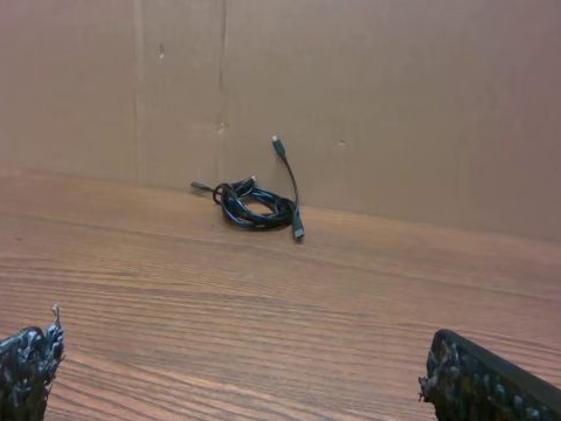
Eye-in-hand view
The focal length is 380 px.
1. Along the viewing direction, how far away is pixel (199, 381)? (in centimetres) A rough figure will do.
30 cm
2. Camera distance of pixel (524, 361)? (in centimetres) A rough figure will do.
36 cm
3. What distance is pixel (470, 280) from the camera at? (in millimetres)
483 mm
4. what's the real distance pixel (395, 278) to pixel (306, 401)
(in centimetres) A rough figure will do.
22 cm
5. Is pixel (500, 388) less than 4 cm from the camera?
no
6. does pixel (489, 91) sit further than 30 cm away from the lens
yes
